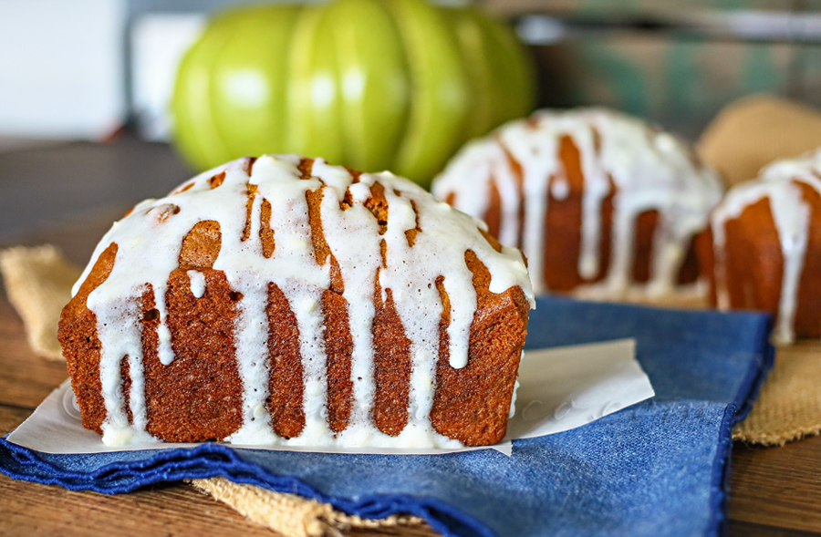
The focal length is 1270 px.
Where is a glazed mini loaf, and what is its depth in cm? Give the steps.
Location: (296, 313)
Edges: (63, 313), (526, 313)
Apparent size = 526 − 63 = 463 px
Physical size ≈ 14.0 cm
Depth = focal length × physical size ÷ apparent size = 1270 × 14.0 ÷ 463 = 38.4 cm
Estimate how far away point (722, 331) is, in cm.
49.4
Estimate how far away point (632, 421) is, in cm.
39.3
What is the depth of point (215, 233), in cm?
38.5
